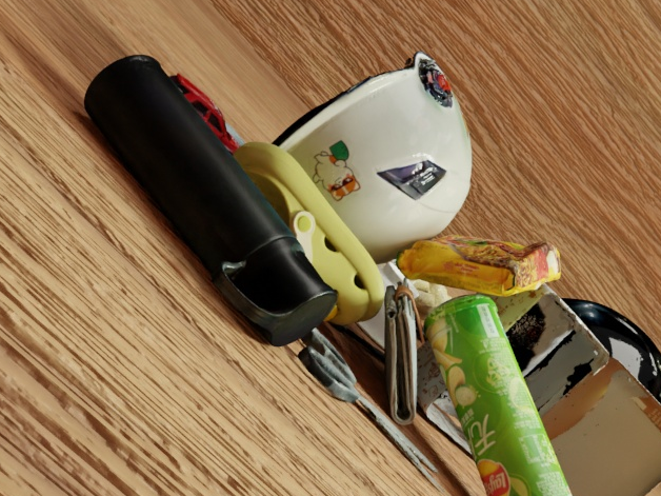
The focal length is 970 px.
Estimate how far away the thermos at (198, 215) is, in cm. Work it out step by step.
Opposite edges: (106, 66), (309, 333)
True span across the view ≈ 24.3 cm
Span in the image = √((309 - 106)² + (333 - 66)²) = 335 px
Distance = focal length × true span / span in the image = 970 × 24.3 / 335 = 70.4 cm
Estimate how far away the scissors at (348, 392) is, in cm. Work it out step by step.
Opposite edges: (303, 341), (444, 489)
True span across the view ≈ 16.1 cm
Span in the image = √((444 - 303)² + (489 - 341)²) = 204 px
Distance = focal length × true span / span in the image = 970 × 16.1 / 204 = 76.6 cm
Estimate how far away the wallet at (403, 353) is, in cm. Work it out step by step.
Opposite edges: (401, 283), (400, 425)
True span across the view ≈ 12.8 cm
Span in the image = √((401 - 400)² + (425 - 283)²) = 142 px
Distance = focal length × true span / span in the image = 970 × 12.8 / 142 = 87.4 cm
